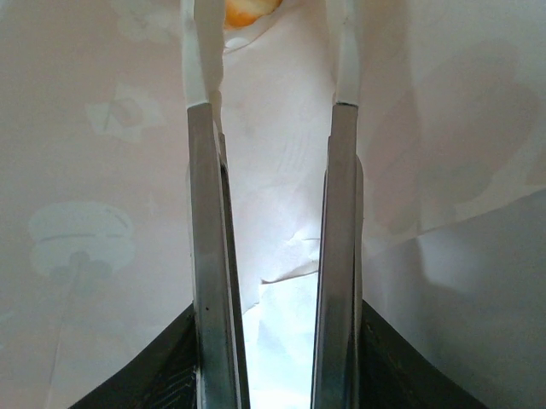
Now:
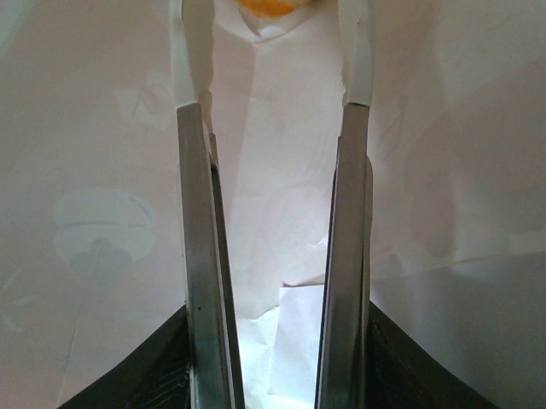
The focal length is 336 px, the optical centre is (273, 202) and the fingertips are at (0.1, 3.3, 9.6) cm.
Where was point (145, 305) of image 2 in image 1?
[128, 314]
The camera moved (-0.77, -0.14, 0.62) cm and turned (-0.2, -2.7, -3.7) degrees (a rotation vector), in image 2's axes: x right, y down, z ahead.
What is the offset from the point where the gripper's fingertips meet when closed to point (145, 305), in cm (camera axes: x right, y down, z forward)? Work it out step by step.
Same point in image 1: (128, 314)
Lens distortion: small
Corrected for the turn = (128, 314) rotated by (0.2, 2.7, 3.7) degrees = (140, 302)
Shift in x = 140 - 145 = -5 px, too small to triangulate
Estimated depth ~ 31.1 cm
Right of the camera = (x - centre x) * depth / focal length = (145 - 273) * 31.1 / 336 = -11.8 cm
Down from the camera = (y - centre y) * depth / focal length = (305 - 202) * 31.1 / 336 = 9.5 cm
From the fingertips = (right, down, depth) - fingertips = (-11.8, 9.5, 31.1) - (0.1, 3.3, 9.6) = (-11.9, 6.2, 21.5) cm
Between the fingers? no
